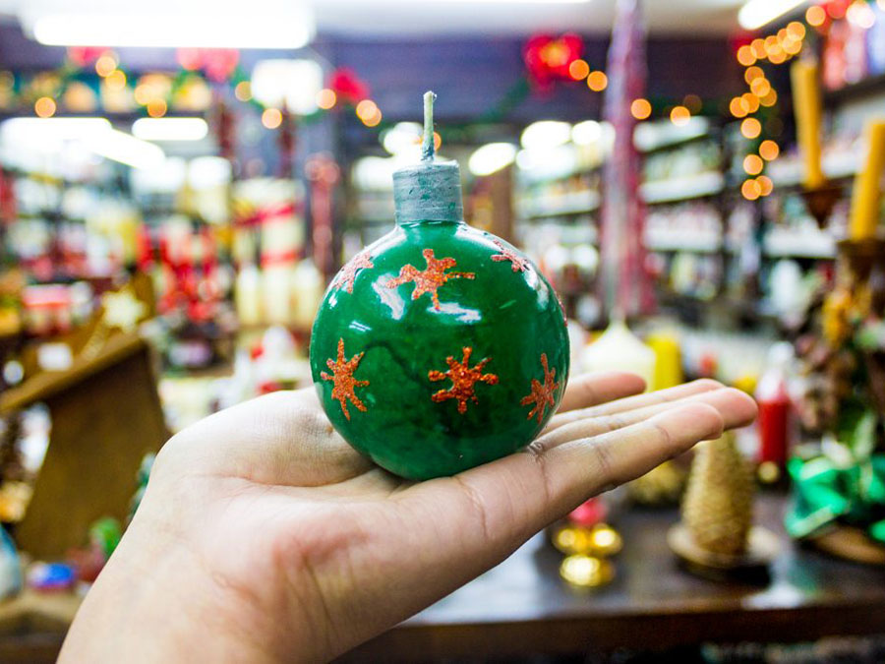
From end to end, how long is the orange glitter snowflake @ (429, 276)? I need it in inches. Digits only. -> 1
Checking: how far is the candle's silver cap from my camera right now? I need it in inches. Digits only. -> 12
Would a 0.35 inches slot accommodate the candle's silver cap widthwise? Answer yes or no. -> No.
